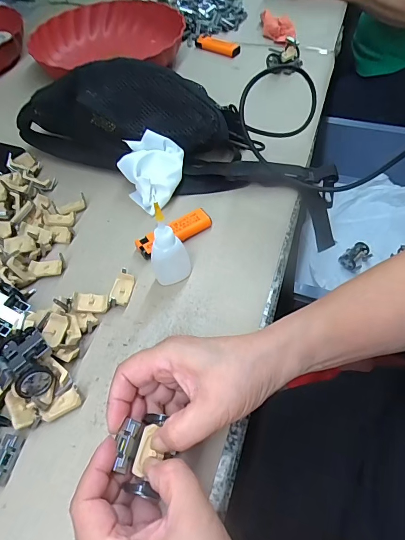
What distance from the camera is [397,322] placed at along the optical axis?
0.28 meters

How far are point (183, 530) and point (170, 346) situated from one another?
0.330ft

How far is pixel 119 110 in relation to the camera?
0.42 meters

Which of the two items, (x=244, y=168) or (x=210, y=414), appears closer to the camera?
(x=210, y=414)

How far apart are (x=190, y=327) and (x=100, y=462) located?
0.13 m

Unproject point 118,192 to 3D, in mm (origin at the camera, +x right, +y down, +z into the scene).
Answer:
(-104, -95, 458)

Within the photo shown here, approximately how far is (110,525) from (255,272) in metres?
0.23

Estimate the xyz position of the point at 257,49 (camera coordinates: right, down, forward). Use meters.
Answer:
(0.094, -0.375, 0.631)

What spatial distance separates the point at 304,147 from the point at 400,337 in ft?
0.99

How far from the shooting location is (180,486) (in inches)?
8.19

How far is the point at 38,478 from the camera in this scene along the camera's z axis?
268mm

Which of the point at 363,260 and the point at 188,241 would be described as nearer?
the point at 188,241

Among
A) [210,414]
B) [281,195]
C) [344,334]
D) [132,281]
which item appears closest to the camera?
[210,414]

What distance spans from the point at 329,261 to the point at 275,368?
0.47 m

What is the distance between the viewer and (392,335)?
0.913 ft

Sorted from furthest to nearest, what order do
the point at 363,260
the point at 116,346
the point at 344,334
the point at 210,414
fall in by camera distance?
1. the point at 363,260
2. the point at 116,346
3. the point at 344,334
4. the point at 210,414

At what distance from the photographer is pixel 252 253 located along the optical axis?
377 millimetres

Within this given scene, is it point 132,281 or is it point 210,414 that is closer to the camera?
point 210,414

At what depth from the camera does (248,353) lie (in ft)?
0.80

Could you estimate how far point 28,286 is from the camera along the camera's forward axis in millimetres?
364

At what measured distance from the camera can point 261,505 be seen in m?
0.36

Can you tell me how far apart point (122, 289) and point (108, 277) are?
0.091ft

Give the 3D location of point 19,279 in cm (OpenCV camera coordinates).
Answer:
(-17.8, 0.9, 35.9)
